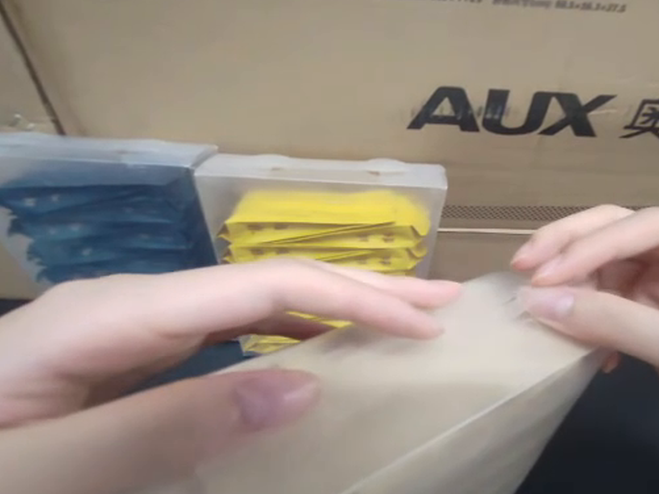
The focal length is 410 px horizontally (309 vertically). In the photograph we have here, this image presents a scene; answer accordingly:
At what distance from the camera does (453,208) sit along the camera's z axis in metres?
0.315

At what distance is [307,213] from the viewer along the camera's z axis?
0.899 feet

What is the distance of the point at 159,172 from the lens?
274 millimetres

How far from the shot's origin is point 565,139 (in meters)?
0.284

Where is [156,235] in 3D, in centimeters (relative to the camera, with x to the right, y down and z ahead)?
(-11.6, -0.9, 30.9)

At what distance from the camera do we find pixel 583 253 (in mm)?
109

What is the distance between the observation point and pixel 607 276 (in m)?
0.140

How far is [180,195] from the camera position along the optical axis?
0.285m

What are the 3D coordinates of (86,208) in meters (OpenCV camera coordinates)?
(-0.154, -0.031, 0.301)

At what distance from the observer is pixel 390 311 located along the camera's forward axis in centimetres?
9.3

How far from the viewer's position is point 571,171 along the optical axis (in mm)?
298

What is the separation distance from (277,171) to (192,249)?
10.3 cm

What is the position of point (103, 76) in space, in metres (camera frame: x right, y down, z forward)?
(-0.139, -0.140, 0.307)
